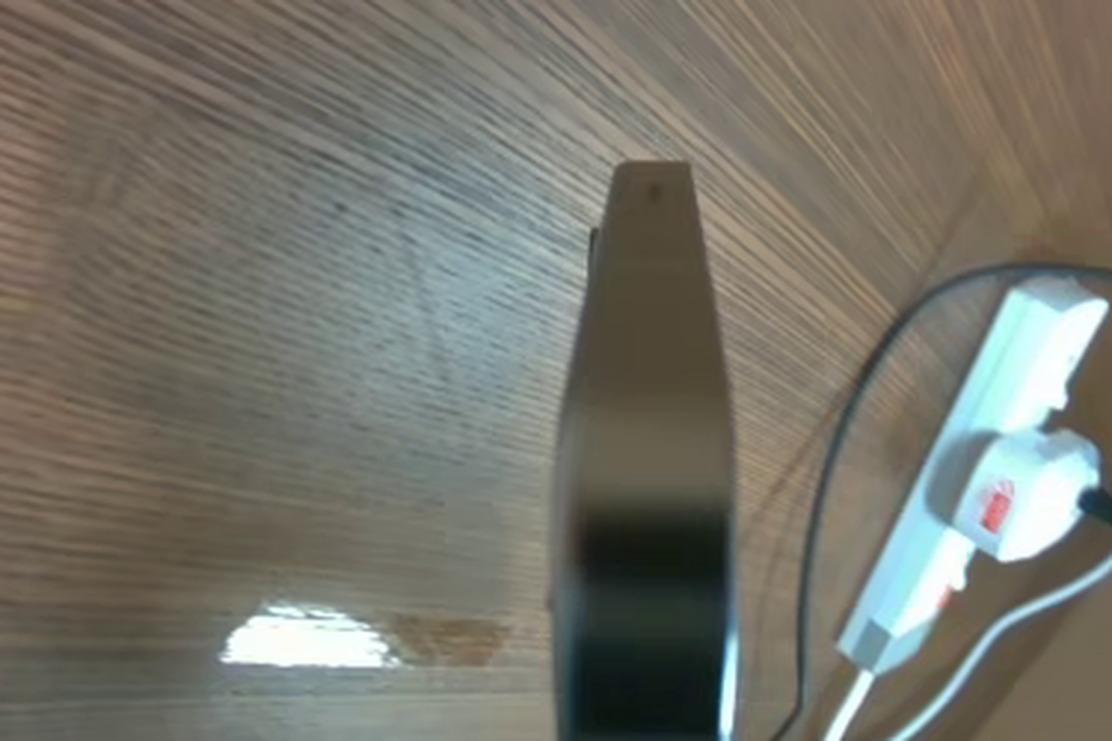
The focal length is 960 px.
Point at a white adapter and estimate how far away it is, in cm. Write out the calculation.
Position in the image: (1000, 481)
Opposite edges: (929, 455), (1072, 527)
Size in pixels = sqrt((1072 - 929)^2 + (527 - 455)^2) = 160 px
Physical size: about 6.7 cm
Depth = focal length * physical size / size in pixels = 960 * 6.7 / 160 = 40.2 cm
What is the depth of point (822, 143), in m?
0.258
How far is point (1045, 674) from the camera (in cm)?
91.1
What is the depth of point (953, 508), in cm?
41.6
